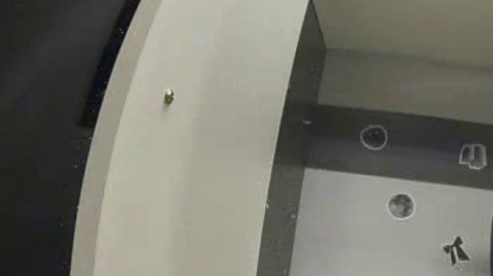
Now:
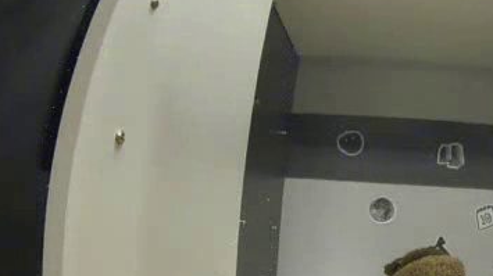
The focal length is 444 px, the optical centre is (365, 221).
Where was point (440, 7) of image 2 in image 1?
[486, 7]
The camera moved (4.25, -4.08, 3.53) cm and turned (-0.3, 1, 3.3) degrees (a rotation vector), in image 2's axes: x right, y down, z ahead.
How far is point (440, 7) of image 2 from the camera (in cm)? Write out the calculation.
Match in image 1: (486, 7)
Lens distortion: too large to triangulate
Depth ≈ 51.5 cm
